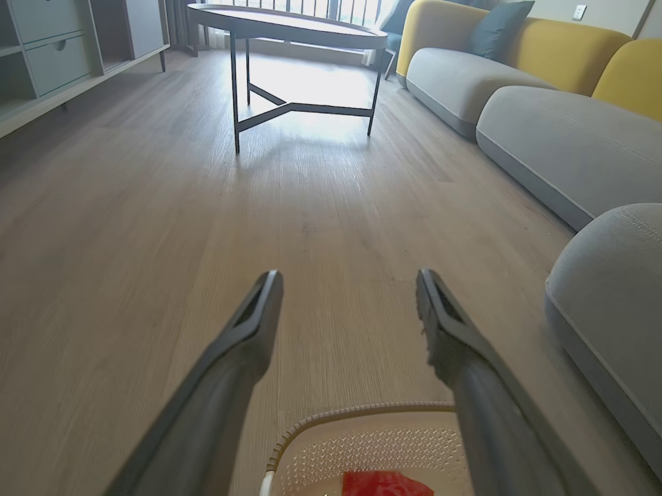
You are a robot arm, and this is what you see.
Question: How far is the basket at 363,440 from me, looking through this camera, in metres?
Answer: Close to 0.444 metres.

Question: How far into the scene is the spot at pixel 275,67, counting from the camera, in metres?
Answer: Roughly 2.669 metres from the viewpoint.

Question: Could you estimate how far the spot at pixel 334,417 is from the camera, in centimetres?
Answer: The spot at pixel 334,417 sits about 40.3 centimetres away.

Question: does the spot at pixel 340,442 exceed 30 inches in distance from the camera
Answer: nope

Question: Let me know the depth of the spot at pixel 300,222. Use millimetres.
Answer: About 1005 millimetres.

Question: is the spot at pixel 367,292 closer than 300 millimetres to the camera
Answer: nope

